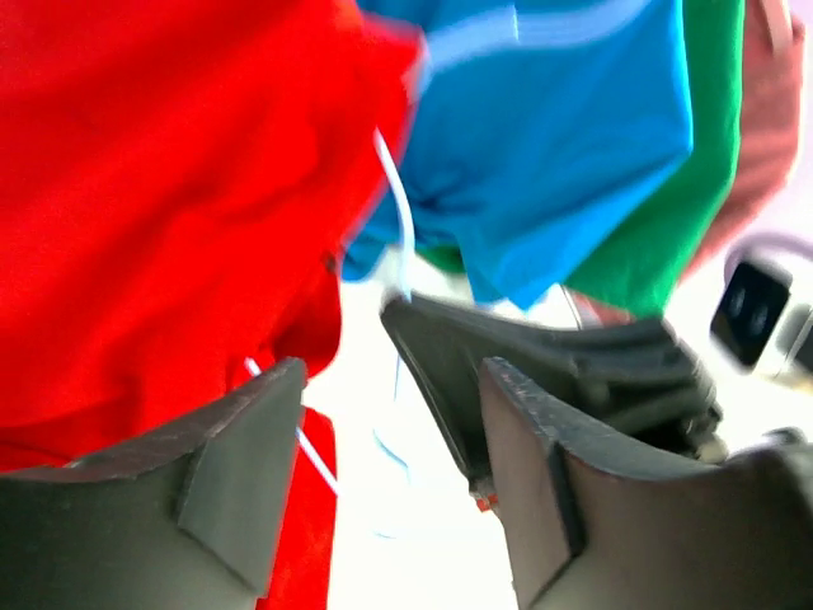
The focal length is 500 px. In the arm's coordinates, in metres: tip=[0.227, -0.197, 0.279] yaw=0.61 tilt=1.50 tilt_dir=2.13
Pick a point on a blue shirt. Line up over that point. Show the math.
Blue shirt: at (559, 140)
Spot straight below the gripper: (157, 518)
Offset right in the picture: about 0.173 m
Offset up in the picture: about 0.266 m
Picture right, in the arm's axes = (cos(yaw), sin(yaw)) = (cos(0.61), sin(0.61)) = (0.820, 0.573)
Picture up, in the arm's axes = (-sin(yaw), cos(yaw)) = (-0.573, 0.820)
Move = offset right * picture right + offset up * picture up = 0.173 * (0.820, 0.573) + 0.266 * (-0.573, 0.820) = (-0.011, 0.317) m
Goal = tip + move = (0.227, -0.197) + (-0.011, 0.317) = (0.216, 0.120) m
Distance to move = sqrt((-0.011)^2 + 0.317^2) = 0.317 m
Lined up to begin with (within 0.02 m)? 0.317 >= 0.02, so no
